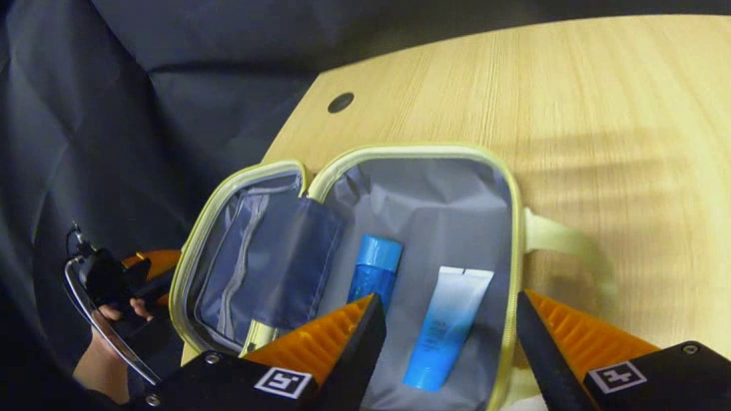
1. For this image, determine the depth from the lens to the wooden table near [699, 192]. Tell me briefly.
Depth: 0.166 m.
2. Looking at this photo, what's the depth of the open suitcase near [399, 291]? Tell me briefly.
Depth: 0.286 m.
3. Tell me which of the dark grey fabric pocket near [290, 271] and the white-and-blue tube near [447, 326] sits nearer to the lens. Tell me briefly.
That's the white-and-blue tube.
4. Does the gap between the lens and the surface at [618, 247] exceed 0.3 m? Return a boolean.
false
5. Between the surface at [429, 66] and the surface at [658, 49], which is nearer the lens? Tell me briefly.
The surface at [658, 49] is closer.
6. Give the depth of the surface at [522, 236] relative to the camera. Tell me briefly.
0.198 m, roughly.
